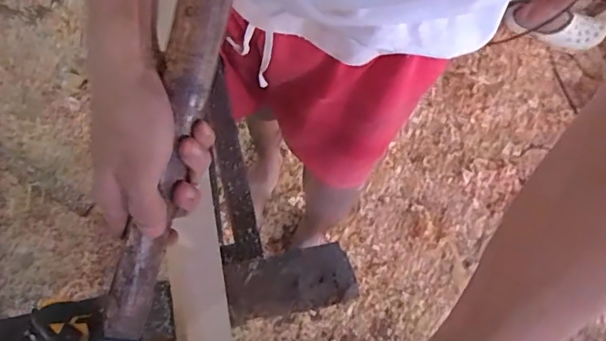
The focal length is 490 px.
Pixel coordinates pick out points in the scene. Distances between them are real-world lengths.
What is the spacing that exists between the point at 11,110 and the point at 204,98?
1.244 m

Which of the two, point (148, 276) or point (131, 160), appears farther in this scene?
point (148, 276)

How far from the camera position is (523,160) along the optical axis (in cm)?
146.0

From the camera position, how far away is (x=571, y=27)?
61.23 inches

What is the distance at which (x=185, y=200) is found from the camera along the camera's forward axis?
33.2 cm

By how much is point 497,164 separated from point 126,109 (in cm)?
133.7

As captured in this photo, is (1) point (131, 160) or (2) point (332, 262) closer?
(1) point (131, 160)

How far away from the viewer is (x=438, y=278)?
136.4cm

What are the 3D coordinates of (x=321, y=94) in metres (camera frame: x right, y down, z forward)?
(0.018, -0.084, 0.539)

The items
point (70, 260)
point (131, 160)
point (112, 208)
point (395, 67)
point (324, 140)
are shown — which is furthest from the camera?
point (70, 260)

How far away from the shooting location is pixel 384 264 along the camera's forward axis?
134.6 centimetres

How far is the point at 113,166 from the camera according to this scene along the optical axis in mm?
284

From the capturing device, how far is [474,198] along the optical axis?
4.693ft

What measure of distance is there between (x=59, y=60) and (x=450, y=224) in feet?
4.005

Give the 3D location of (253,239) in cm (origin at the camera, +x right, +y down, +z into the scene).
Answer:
(-5.6, 7.6, 53.8)

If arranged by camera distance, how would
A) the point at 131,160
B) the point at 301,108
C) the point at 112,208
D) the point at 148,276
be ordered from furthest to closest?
the point at 301,108 > the point at 148,276 > the point at 112,208 > the point at 131,160

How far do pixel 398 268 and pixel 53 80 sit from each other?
3.657ft

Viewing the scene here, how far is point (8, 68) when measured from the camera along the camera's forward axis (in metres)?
1.329

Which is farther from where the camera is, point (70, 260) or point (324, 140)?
point (70, 260)

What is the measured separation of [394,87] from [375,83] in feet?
0.065

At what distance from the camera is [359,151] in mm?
653

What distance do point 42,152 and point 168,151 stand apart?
117.8 cm

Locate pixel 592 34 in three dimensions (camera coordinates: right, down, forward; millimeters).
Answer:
(835, -403, 1548)
